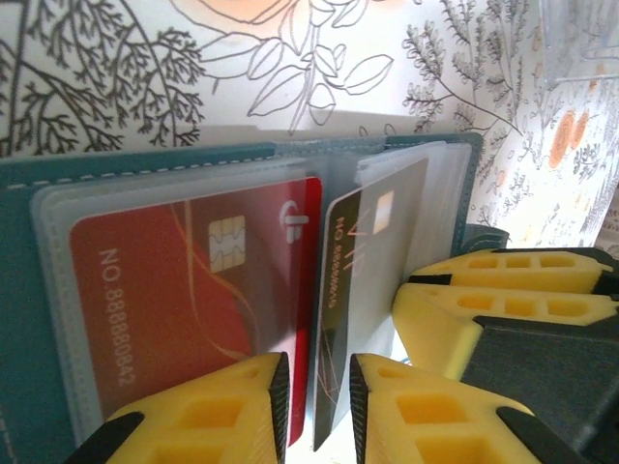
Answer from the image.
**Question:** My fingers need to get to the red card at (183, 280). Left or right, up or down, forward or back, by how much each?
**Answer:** For the tool tip to get to the red card at (183, 280), move it 1.0 inches left, 1.4 inches up and 0.5 inches back.

